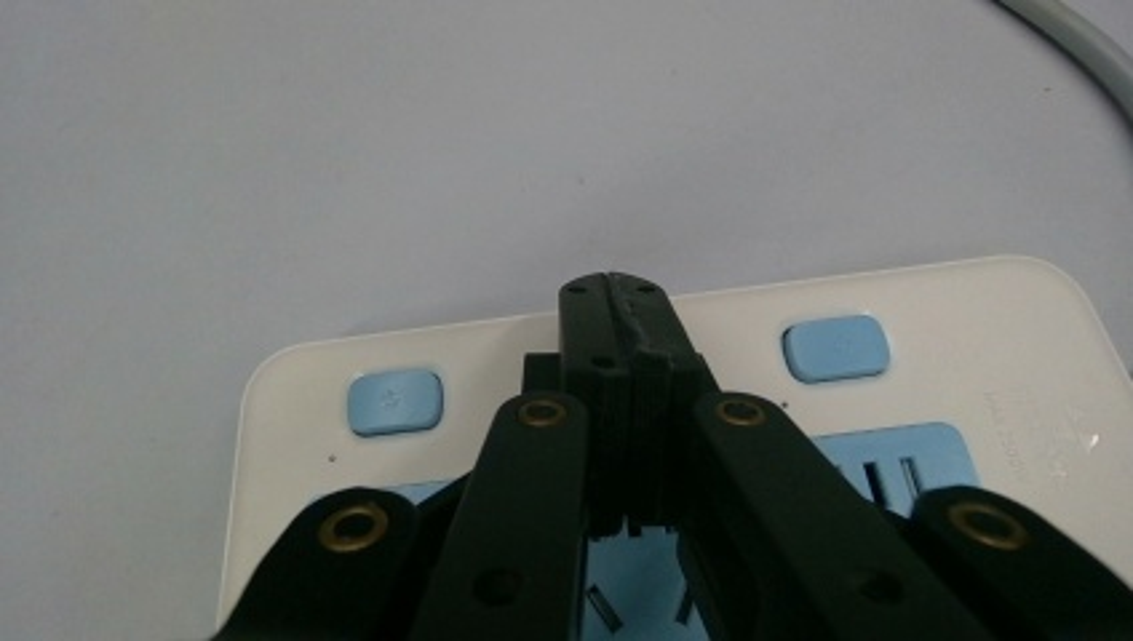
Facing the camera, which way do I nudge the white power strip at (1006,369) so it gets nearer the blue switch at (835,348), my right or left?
right

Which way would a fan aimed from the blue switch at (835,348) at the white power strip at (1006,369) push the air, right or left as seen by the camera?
right

